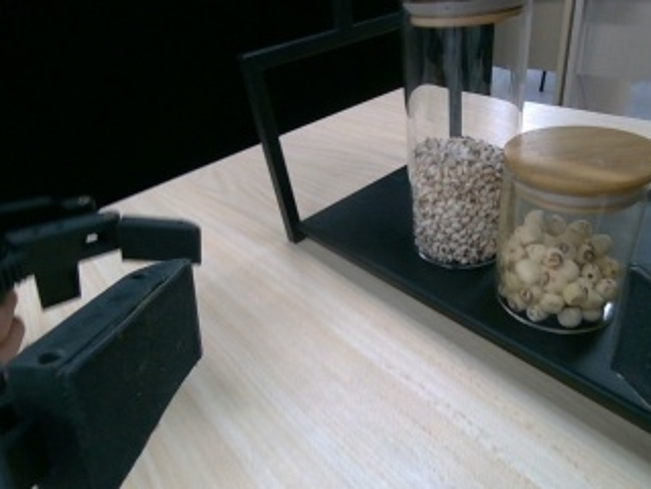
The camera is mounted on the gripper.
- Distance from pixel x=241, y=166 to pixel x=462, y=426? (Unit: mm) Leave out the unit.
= 374
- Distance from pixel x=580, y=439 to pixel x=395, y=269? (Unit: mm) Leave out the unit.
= 131
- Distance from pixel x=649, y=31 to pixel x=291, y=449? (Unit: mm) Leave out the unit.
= 1626
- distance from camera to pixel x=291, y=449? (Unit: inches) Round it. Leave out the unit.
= 8
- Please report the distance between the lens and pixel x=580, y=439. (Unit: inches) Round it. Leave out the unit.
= 7
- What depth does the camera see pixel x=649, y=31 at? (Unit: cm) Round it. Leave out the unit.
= 125
